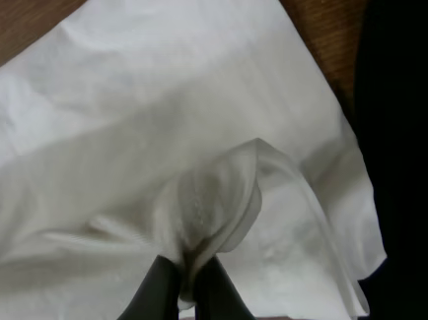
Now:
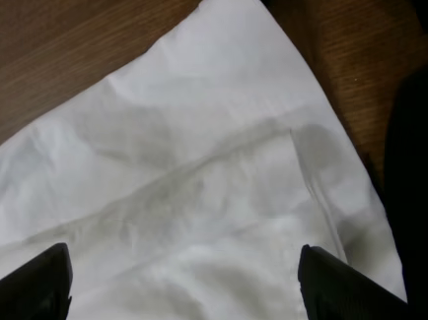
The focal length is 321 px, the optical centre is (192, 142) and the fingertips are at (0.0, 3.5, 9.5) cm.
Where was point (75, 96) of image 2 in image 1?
[27, 47]
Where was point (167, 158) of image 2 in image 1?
[129, 102]
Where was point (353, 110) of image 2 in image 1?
[321, 35]
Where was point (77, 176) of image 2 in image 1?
[38, 132]
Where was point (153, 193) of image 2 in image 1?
[117, 142]
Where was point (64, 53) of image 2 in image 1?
[13, 3]
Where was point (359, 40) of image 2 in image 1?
out of view
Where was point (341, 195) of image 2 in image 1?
[313, 125]
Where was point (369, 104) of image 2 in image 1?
[337, 27]
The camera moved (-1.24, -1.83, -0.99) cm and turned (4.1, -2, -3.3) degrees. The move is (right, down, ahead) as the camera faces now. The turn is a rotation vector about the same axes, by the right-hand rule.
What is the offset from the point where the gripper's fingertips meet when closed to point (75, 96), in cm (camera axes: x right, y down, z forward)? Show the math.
In image 1: (27, 47)
Lens distortion: small
Without the rotation = (27, 47) rotated by (-4.1, 2, 3.3) degrees = (49, 64)
Parallax in y = 64 - 96 = -32 px
Pixels from centre = 64 - 142 = -78 px
Depth = (focal length × move down - pixels from centre × move ahead) / parallax = (321 × (-1.83) - (-78) × (-0.99)) / (-32) = (-587.43 - 77.22) / (-32) = -664.65 / (-32) = 20.8 cm
Right of the camera = (x - centre x) × depth / focal length = (75 - 192) × 20.8 / 321 = -7.6 cm
Down from the camera = (y - centre y) × depth / focal length = (96 - 142) × 20.8 / 321 = -3.0 cm
Offset = (right, down, depth) - fingertips = (-7.6, -3.0, 20.8) - (0.0, 3.5, 9.5) = (-7.6, -6.5, 11.3) cm
Between the fingers? no
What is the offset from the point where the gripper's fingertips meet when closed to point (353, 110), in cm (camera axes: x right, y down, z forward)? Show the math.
In image 1: (321, 35)
Lens distortion: small
Without the rotation = (321, 35) rotated by (-4.1, 2, 3.3) degrees = (337, 66)
Parallax in y = 66 - 110 = -44 px
Pixels from centre = 66 - 142 = -76 px
Depth = (focal length × move down - pixels from centre × move ahead) / parallax = (321 × (-1.83) - (-76) × (-0.99)) / (-44) = (-587.43 - 75.24) / (-44) = -662.67 / (-44) = 15.1 cm
Right of the camera = (x - centre x) × depth / focal length = (353 - 192) × 15.1 / 321 = 7.6 cm
Down from the camera = (y - centre y) × depth / focal length = (110 - 142) × 15.1 / 321 = -1.5 cm
Offset = (right, down, depth) - fingertips = (7.6, -1.5, 15.1) - (0.0, 3.5, 9.5) = (7.6, -5.0, 5.6) cm
Between the fingers? no
